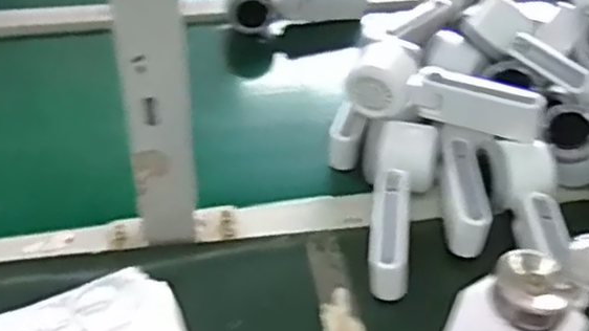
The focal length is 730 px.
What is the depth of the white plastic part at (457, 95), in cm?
64.7
